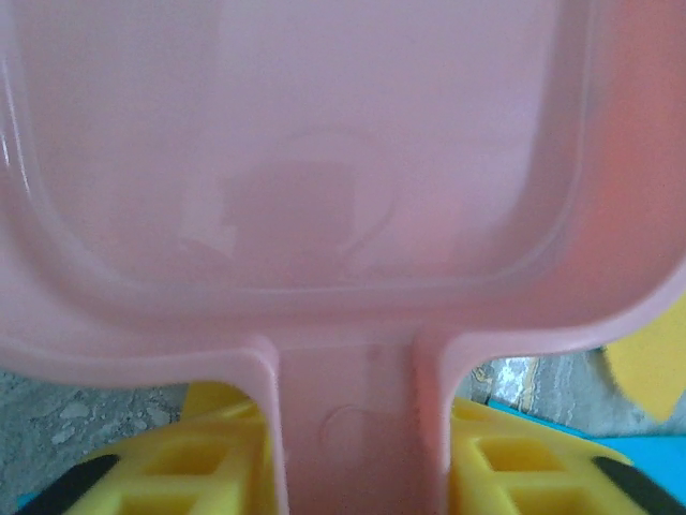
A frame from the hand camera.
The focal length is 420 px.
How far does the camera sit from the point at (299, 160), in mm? 91 mm.
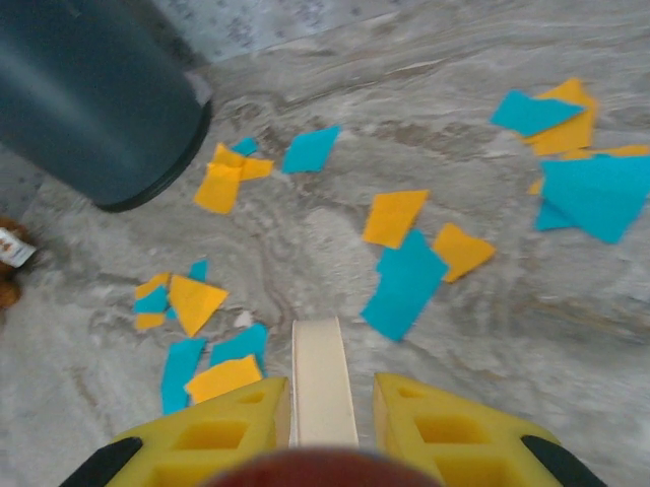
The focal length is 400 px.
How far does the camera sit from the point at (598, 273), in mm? 267 mm.
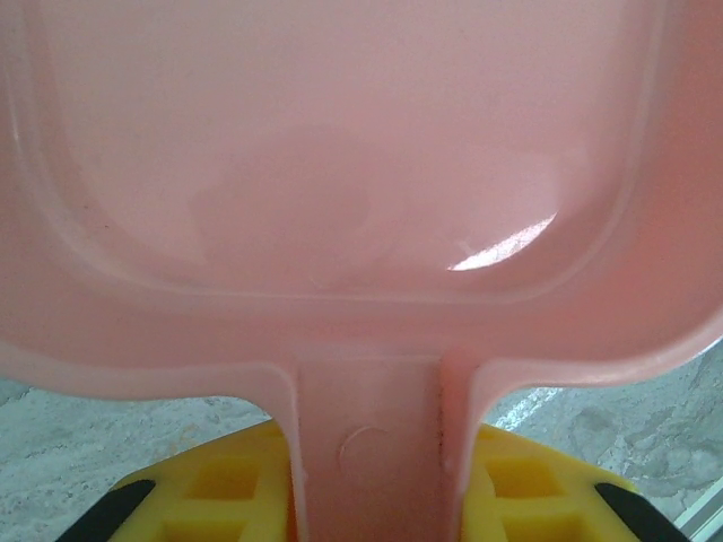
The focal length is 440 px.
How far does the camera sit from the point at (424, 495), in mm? 67 mm.
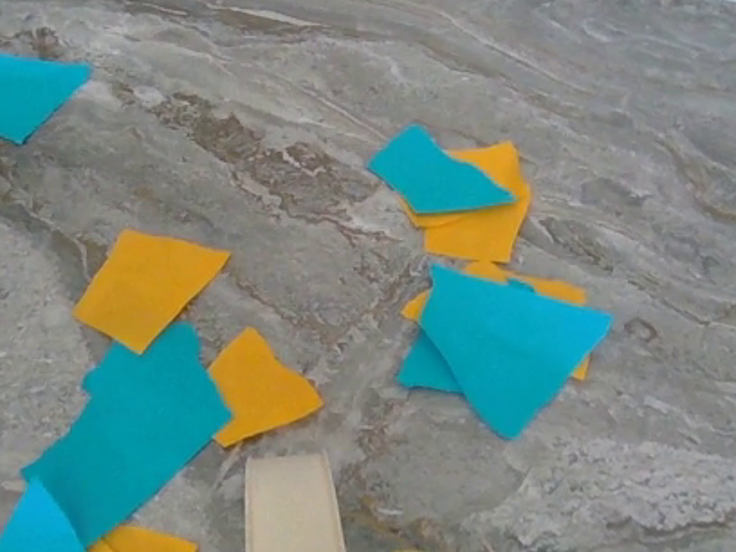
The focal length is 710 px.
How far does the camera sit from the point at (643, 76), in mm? 425 mm.
